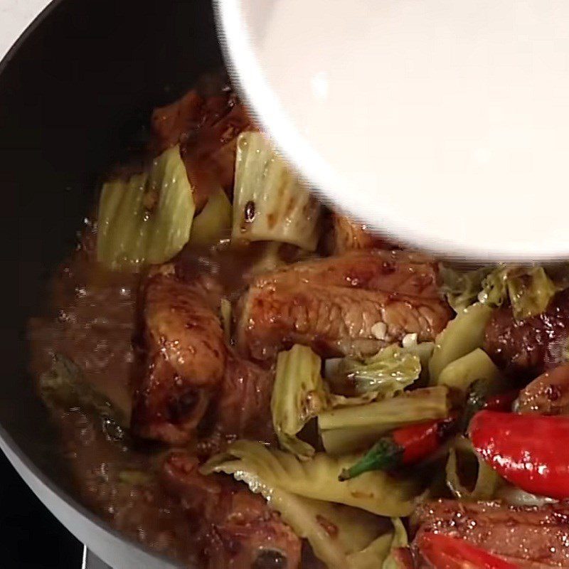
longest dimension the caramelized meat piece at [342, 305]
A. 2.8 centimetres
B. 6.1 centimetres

B.

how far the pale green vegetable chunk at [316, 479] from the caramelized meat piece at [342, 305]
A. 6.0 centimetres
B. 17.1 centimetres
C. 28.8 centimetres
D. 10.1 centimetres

A.

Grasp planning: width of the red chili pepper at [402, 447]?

1.0 centimetres

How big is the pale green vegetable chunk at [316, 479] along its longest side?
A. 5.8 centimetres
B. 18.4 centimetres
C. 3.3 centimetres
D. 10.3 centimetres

A.

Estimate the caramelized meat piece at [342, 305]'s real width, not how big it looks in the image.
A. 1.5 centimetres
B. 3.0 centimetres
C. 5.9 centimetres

B.

